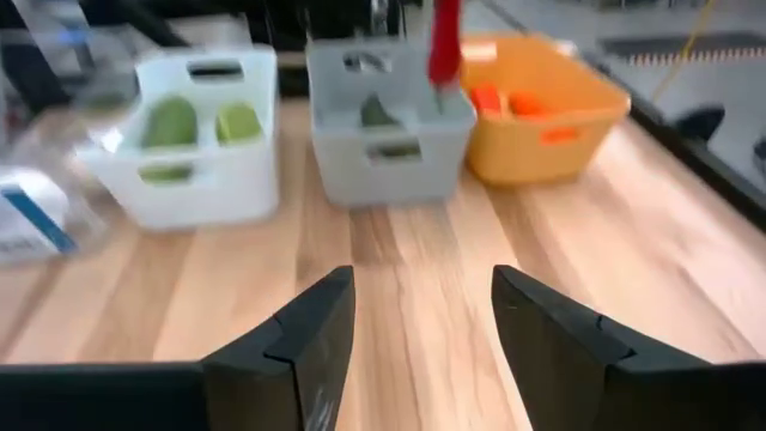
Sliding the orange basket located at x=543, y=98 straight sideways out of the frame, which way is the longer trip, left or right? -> Left
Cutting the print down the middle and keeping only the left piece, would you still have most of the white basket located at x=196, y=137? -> Yes
